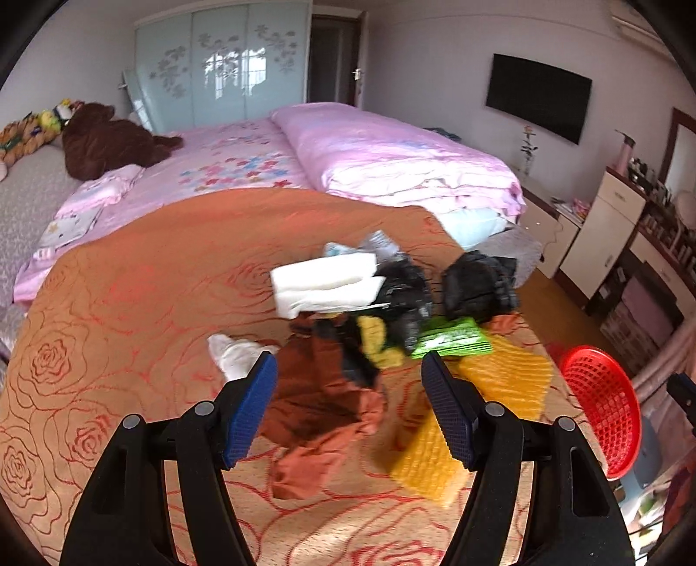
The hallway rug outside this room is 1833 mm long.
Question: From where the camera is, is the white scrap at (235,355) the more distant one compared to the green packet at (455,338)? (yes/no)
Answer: no

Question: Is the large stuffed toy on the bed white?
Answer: No, it's brown.

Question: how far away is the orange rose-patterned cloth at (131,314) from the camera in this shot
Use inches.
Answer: 7.6 inches from the camera.

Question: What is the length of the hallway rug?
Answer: The hallway rug is 1833 mm long.

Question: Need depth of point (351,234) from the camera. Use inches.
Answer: The camera is 12.4 inches from point (351,234).

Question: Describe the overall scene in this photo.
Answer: A gripper's two pairs of dark fingers reach over a surface covered in an orange rose-patterned cloth, where crumpled cloths, black plastic and a green packet lie in a pile. Behind it is a bedroom with pink floral bedding, a brown stuffed toy, a pale wardrobe and a wall-mounted TV. A red plastic basket and some white cabinets are on the right.

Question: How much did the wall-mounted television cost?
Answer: Can't tell from the photo.

